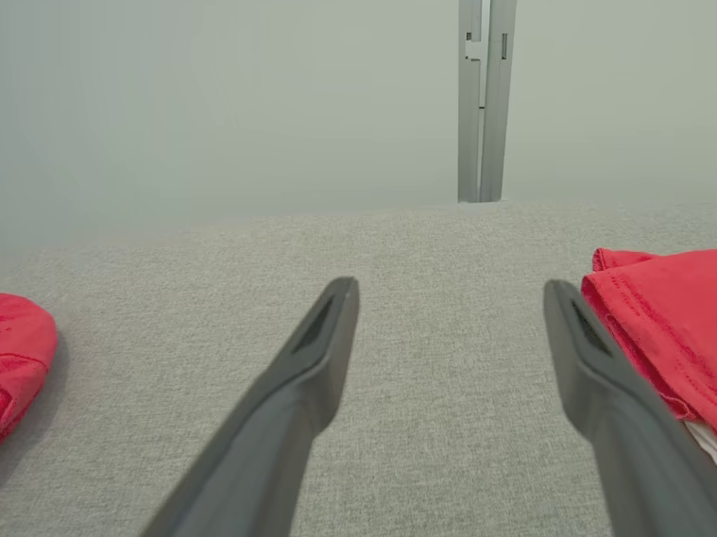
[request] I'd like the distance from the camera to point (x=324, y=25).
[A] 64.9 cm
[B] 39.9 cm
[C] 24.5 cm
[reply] A
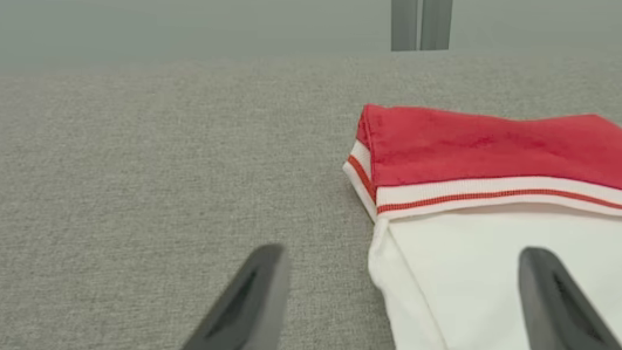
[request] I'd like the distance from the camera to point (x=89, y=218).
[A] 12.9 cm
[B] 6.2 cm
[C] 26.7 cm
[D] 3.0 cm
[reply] C
